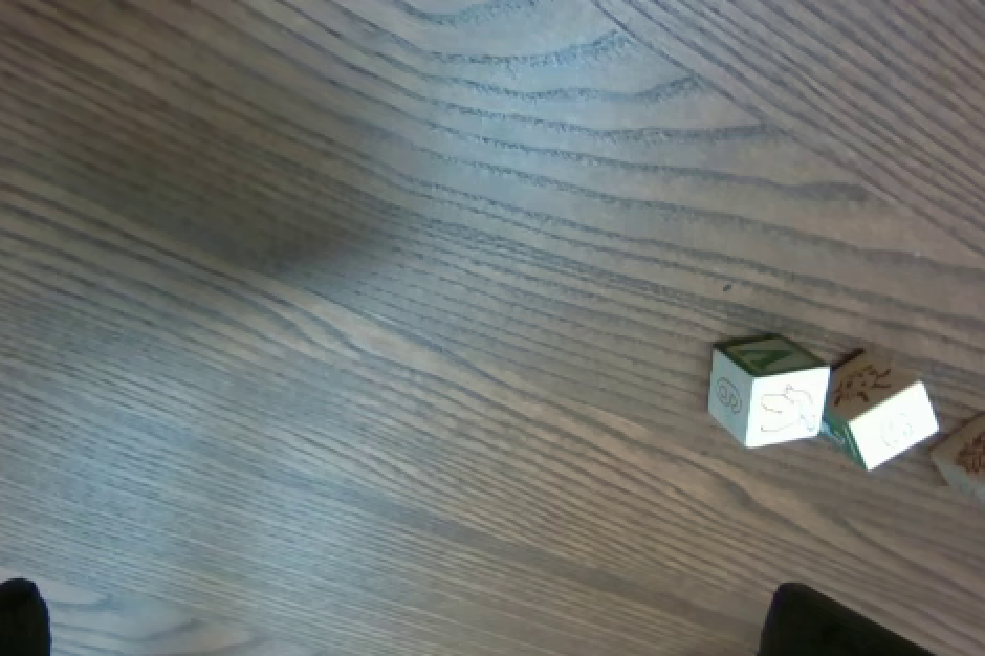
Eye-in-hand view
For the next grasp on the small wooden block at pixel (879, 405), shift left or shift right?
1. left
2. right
2

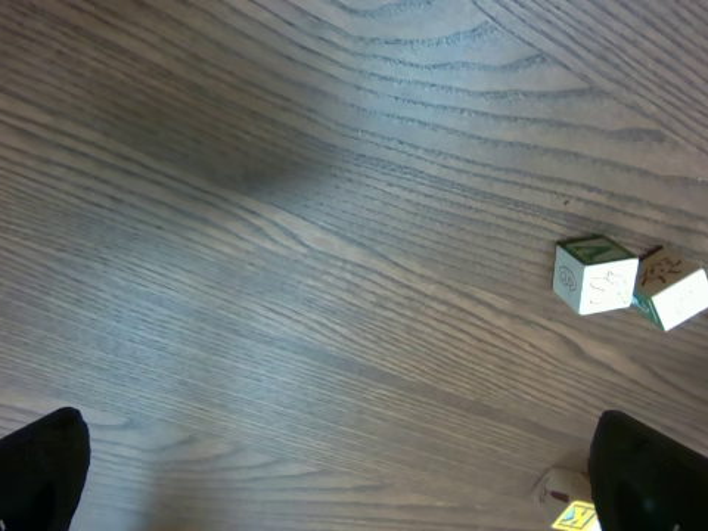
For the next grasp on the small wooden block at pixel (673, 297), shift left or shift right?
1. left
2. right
2

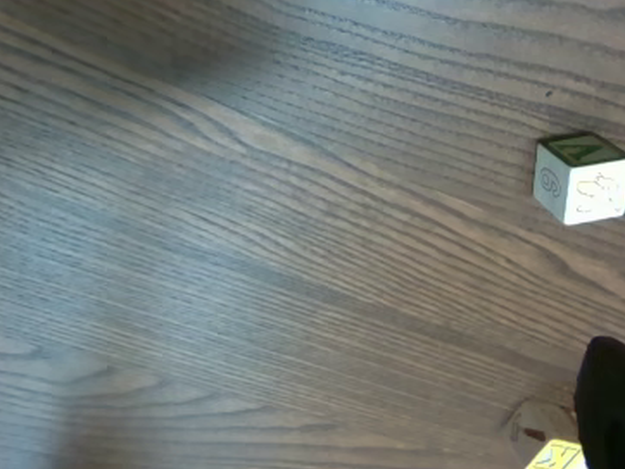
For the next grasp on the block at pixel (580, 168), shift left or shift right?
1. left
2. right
2

